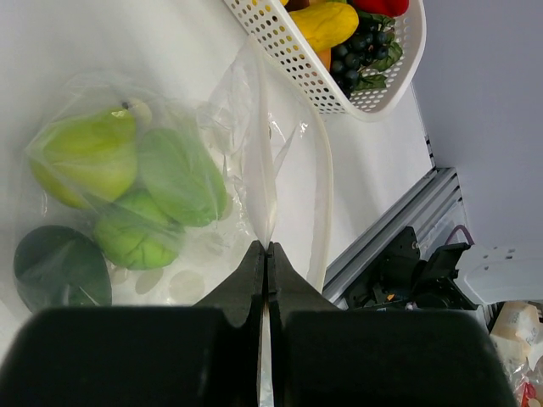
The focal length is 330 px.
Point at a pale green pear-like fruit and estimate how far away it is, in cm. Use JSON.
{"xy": [83, 157], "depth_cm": 24.5}
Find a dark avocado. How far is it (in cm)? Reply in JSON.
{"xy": [61, 269], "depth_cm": 25.7}
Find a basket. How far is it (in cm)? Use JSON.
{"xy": [265, 19], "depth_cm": 33.6}
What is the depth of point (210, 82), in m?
0.36
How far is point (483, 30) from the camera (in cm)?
54.5
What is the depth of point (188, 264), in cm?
32.7
